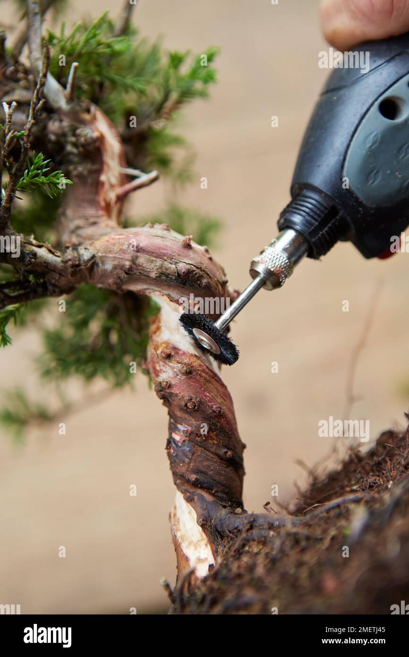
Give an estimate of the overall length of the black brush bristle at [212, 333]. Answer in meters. Approximately 0.019 meters.
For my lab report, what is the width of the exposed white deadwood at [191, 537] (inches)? Approximately 0.3 inches.
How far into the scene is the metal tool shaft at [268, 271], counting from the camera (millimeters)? Roughly 223 millimeters from the viewpoint.
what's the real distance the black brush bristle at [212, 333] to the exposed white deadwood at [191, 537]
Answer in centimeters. Best guess: 5.4 centimeters.
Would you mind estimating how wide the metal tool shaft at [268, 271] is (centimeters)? Around 1.0 centimeters, I'd say.
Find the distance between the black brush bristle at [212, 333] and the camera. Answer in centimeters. 21.4 centimeters, roughly.
